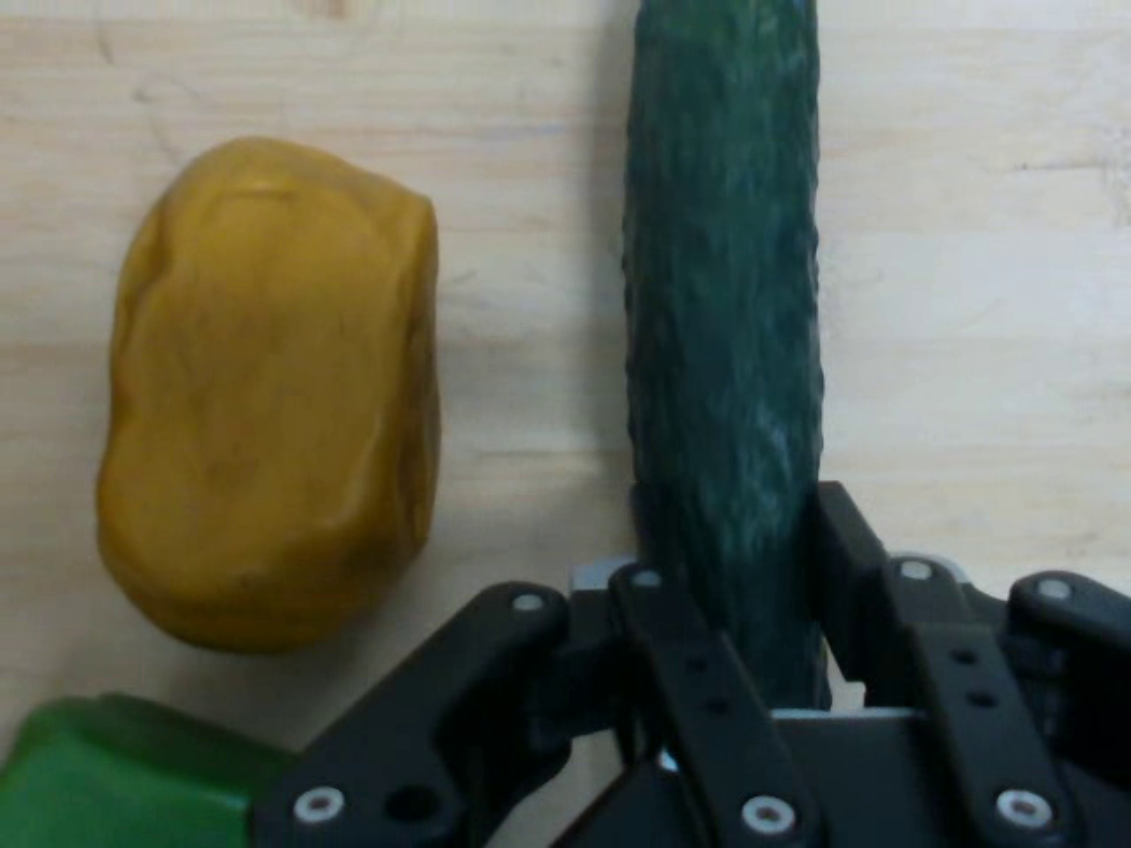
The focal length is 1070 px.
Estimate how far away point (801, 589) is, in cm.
18.4
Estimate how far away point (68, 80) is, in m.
0.235
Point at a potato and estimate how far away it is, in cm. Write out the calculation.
Position in the image: (265, 396)
Edge pixels: (250, 652), (300, 145)
Apparent size = √((300 − 250)² + (652 − 145)²) = 509 px
True size ≈ 9.2 cm
Distance from the camera = focal length × true size / apparent size = 1070 × 9.2 / 509 = 19.3 cm
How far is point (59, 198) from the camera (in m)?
0.231
